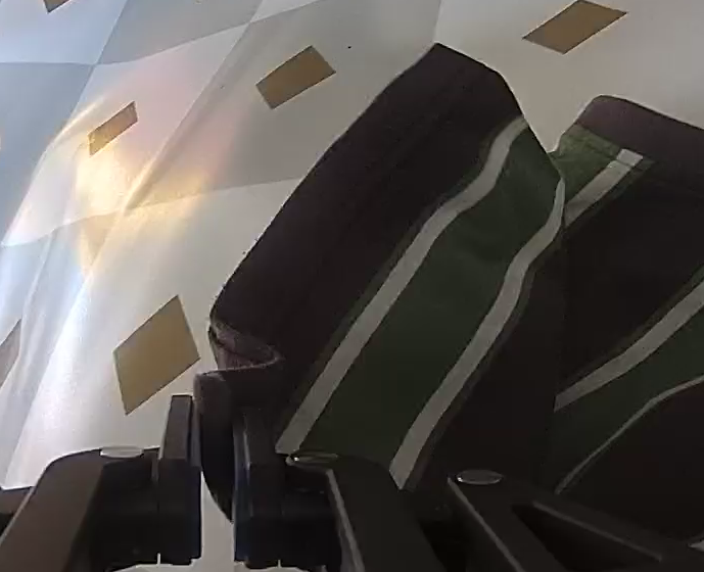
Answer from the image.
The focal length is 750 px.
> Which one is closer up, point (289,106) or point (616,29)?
point (616,29)
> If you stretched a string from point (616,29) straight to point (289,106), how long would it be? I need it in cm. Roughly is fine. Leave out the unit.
18
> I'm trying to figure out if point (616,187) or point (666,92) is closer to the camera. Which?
point (616,187)
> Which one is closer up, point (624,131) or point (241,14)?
point (624,131)
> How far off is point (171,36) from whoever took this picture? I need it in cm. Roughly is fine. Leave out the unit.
60
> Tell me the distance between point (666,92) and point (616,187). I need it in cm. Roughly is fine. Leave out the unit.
11
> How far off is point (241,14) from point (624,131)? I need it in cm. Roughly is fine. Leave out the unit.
42
